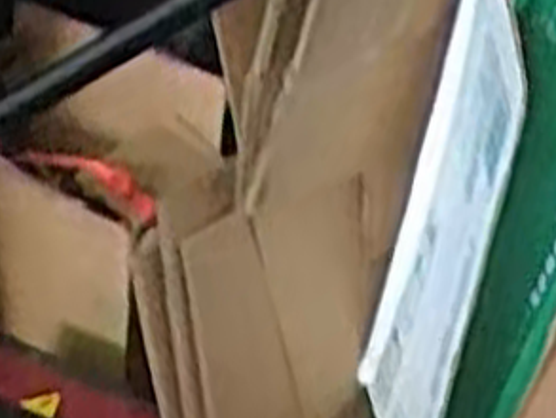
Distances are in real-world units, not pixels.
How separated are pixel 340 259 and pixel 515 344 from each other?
13.9 centimetres

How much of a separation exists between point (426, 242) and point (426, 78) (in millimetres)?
76

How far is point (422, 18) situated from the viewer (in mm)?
649

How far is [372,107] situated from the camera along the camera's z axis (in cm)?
66.5

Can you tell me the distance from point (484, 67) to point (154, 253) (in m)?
0.160

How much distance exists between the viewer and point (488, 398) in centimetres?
65.3

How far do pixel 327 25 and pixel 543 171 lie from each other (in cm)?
10.7

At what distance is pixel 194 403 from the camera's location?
2.185ft

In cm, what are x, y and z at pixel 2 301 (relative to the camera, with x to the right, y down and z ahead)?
(-15.4, 5.2, 83.5)

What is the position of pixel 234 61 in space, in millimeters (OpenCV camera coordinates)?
(-18, -61, 624)

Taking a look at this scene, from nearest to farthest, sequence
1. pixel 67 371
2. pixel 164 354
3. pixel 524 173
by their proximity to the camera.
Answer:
pixel 524 173, pixel 164 354, pixel 67 371

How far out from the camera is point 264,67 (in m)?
0.616

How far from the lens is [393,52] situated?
2.126 ft

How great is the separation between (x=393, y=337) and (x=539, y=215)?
151 mm

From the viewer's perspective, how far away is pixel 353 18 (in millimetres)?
617

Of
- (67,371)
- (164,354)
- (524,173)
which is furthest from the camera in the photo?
(67,371)

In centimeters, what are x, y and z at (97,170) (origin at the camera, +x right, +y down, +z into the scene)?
(-9.2, -2.0, 76.1)

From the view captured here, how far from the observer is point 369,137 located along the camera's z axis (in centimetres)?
68.1

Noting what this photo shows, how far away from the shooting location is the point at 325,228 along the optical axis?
720mm

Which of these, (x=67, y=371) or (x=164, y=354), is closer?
(x=164, y=354)

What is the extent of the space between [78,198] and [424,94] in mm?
196

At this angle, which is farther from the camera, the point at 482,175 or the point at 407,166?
the point at 407,166
